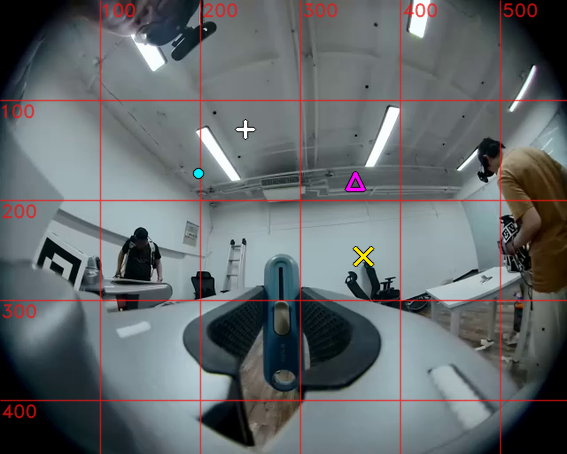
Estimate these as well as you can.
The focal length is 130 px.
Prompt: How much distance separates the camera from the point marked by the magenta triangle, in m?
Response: 7.54 m.

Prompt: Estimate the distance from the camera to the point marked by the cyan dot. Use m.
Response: 7.31 m.

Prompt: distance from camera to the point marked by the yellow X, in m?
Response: 6.69 m.

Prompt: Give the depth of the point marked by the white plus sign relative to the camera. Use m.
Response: 5.21 m.

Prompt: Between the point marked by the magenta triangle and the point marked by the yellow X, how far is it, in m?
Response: 4.49 m.

